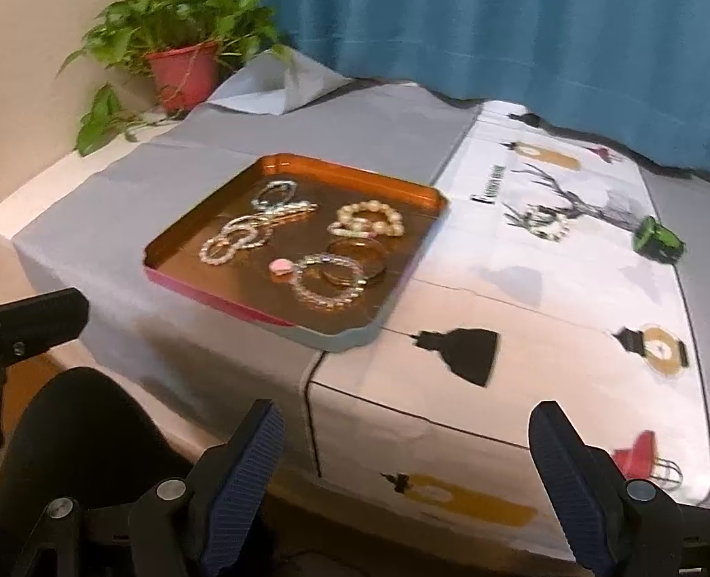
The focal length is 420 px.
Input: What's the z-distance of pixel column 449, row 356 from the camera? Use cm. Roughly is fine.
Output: About 31 cm
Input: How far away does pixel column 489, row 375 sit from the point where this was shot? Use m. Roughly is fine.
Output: About 0.29 m
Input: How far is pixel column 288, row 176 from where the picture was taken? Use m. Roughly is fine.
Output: About 0.53 m
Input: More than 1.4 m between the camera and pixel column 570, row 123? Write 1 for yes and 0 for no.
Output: 0
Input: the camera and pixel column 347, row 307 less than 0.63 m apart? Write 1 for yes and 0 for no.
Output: 1
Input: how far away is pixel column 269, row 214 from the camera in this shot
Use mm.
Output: About 446 mm
